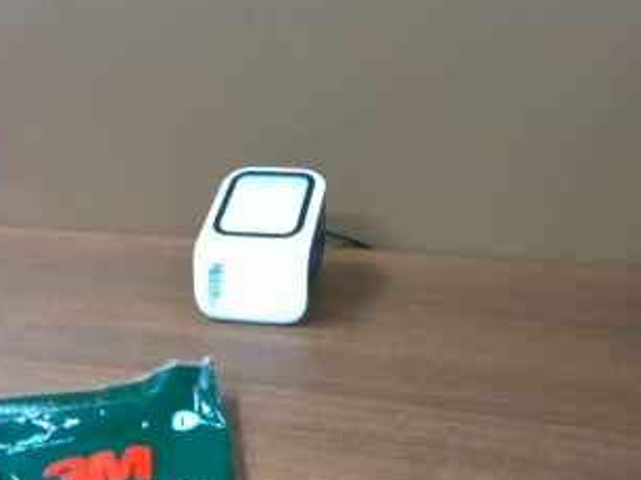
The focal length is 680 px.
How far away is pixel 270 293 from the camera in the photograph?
0.506m

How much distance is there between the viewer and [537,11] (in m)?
0.531

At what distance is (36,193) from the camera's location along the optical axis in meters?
0.709

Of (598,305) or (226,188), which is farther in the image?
(226,188)

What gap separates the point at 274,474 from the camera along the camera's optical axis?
0.368m

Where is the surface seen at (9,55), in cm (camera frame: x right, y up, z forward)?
(-29.4, 17.5, 65.2)

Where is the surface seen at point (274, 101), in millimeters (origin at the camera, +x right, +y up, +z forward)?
(-40, 123, 610)

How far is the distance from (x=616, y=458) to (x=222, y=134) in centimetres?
42.9

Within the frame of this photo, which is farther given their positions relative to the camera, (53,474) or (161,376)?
(161,376)

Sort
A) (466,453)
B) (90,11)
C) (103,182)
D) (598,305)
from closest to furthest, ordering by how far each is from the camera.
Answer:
(466,453), (598,305), (90,11), (103,182)

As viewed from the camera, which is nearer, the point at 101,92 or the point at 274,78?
the point at 274,78

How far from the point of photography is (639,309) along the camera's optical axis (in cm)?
52.1

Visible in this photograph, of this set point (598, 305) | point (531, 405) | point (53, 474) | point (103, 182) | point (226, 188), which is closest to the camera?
point (53, 474)

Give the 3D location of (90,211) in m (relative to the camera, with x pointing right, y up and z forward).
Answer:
(-0.235, 0.028, 0.703)

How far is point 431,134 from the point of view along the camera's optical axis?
589 millimetres

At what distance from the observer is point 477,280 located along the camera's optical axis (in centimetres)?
57.6

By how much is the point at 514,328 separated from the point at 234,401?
0.705 ft

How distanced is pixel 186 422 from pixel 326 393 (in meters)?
0.094

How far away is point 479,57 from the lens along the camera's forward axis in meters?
0.555

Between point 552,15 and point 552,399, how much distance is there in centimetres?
29.9

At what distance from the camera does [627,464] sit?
364 millimetres

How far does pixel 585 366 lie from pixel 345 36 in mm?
325

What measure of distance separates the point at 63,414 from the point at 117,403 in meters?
0.030
